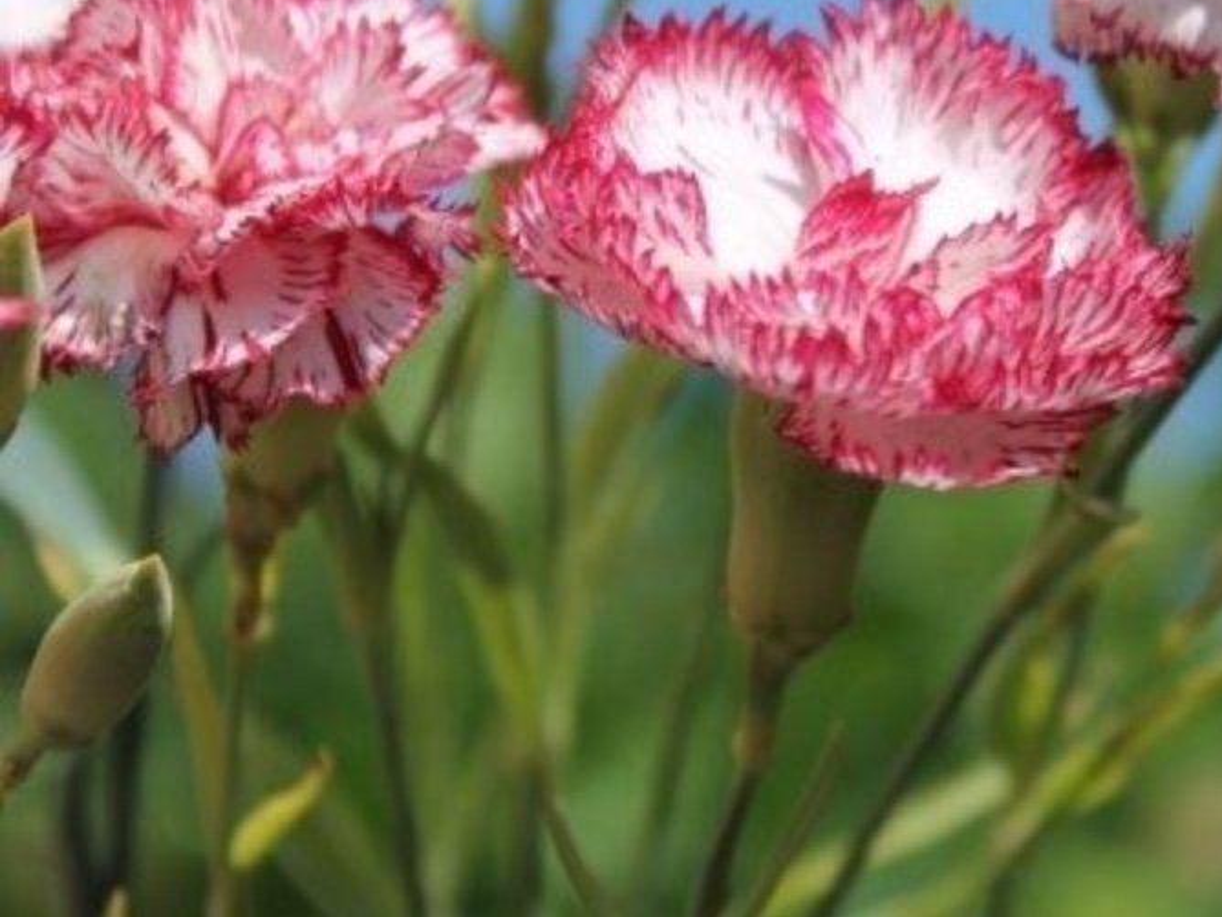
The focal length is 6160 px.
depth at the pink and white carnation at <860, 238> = 42.2 centimetres
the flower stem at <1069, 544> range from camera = 47.5 centimetres
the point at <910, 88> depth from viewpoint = 43.6 centimetres
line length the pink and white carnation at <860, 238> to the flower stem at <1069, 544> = 6.1 centimetres
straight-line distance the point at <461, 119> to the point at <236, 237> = 2.1 centimetres
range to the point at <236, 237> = 42.8 centimetres
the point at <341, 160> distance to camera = 43.4 centimetres
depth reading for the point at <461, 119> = 44.1 centimetres
